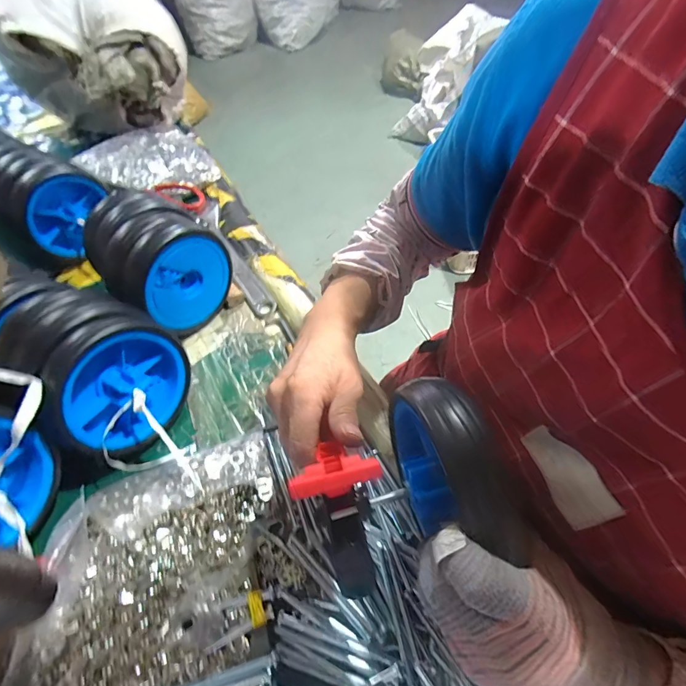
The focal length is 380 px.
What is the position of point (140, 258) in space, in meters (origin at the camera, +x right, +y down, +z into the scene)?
(-0.218, -0.091, 0.413)

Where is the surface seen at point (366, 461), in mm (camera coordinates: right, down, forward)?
(15, 73, 234)

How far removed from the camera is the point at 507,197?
224 mm

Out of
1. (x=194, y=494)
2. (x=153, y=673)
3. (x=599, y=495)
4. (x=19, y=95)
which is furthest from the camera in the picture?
(x=19, y=95)

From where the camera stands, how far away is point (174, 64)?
2.339 feet

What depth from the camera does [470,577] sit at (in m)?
0.168

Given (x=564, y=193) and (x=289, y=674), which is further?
(x=289, y=674)

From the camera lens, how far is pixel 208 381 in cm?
45.5

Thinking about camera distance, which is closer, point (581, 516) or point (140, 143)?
point (581, 516)

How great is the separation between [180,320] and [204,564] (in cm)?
27.1

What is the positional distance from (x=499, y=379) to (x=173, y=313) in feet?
1.209

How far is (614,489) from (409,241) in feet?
0.880

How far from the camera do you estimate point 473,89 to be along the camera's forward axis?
9.82 inches

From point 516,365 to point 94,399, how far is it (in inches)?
14.49

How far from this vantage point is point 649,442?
19.1 cm

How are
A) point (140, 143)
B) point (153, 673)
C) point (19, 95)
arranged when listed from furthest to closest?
point (19, 95)
point (140, 143)
point (153, 673)

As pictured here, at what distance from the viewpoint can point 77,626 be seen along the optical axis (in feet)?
0.966

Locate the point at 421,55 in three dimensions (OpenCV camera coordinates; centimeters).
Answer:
(46.7, -170.5, 228.4)

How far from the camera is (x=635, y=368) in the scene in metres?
0.178

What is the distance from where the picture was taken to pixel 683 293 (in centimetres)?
15.5

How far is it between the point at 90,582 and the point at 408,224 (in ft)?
1.385

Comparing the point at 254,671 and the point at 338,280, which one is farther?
the point at 338,280

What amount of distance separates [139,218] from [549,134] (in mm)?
414
